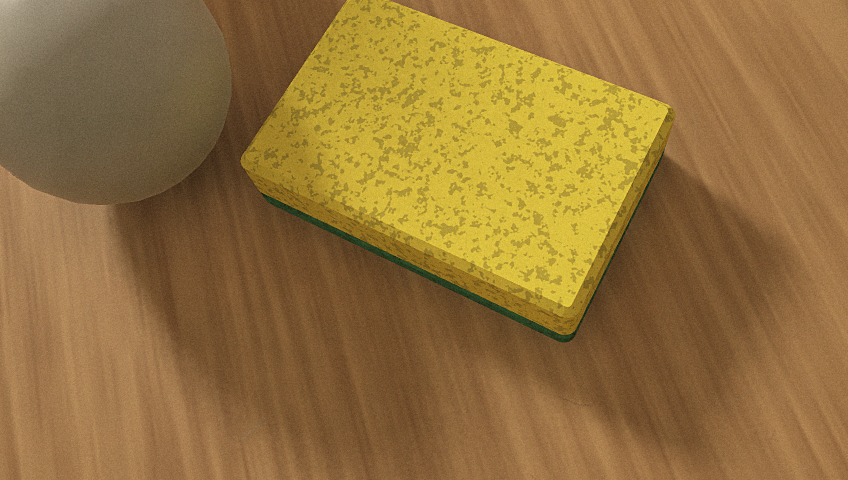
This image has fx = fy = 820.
* **range to the sponge located at [462, 160]:** 20.3 centimeters
* **range to the surface at [577, 202]:** 19.5 centimeters
* **range to the surface at [567, 173]:** 19.8 centimeters
* **range to the surface at [343, 65]:** 21.8 centimeters
* **range to the surface at [330, 63]:** 21.9 centimeters
* **range to the surface at [611, 375]:** 20.2 centimeters
* **the surface at [320, 463] depth:** 20.2 centimeters
* **distance from the sponge located at [462, 160] to the surface at [611, 375]:** 6.4 centimeters
